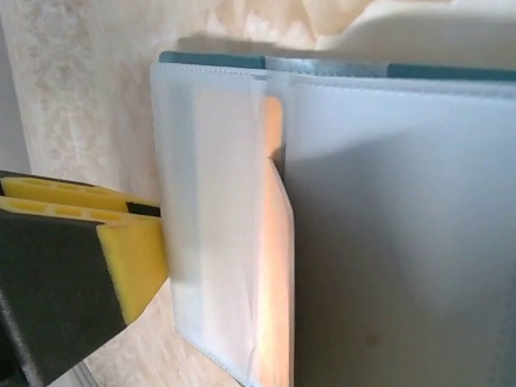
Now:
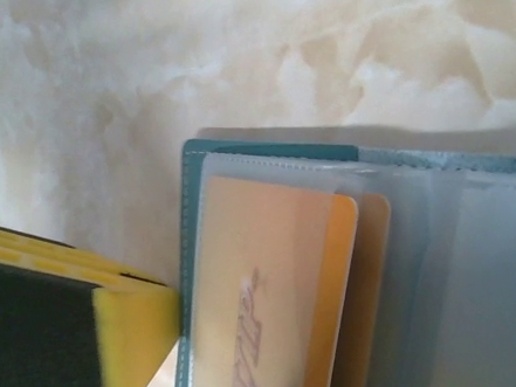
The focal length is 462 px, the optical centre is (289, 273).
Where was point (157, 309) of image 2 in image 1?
[152, 232]
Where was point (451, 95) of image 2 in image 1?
[295, 36]
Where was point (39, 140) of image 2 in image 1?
[95, 108]
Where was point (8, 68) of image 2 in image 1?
[70, 50]
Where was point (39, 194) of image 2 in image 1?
[101, 153]
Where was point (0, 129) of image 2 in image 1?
[74, 102]
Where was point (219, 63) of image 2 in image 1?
[176, 29]
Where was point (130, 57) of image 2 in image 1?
[131, 31]
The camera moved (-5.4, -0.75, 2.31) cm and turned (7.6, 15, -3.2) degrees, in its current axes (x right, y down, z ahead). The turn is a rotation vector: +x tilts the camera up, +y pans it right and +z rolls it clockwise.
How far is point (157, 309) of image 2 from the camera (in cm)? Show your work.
Match in image 1: (152, 232)
Lens distortion: small
With the camera's turn undone = (152, 232) rotated by (-7.6, -15, 3.2) degrees = (8, 280)
Shift in x = 8 − 157 = -149 px
Pixels from centre = 8 − 289 = -281 px
Depth = (focal length × move right − pixels from centre × move ahead) / shift = (462 × (-5.4) − (-281) × 2.31) / (-149) = (-2494.8 − (-649.11)) / (-149) = -1845.69 / (-149) = 12.4 cm
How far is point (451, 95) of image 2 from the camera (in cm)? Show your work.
Match in image 1: (295, 36)
Lens distortion: small
With the camera's turn undone = (295, 36) rotated by (-7.6, -15, 3.2) degrees = (186, 101)
Shift in x = 186 − 451 = -265 px
Pixels from centre = 186 − 289 = -103 px
Depth = (focal length × move right − pixels from centre × move ahead) / shift = (462 × (-5.4) − (-103) × 2.31) / (-265) = (-2494.8 − (-237.93)) / (-265) = -2256.87 / (-265) = 8.5 cm
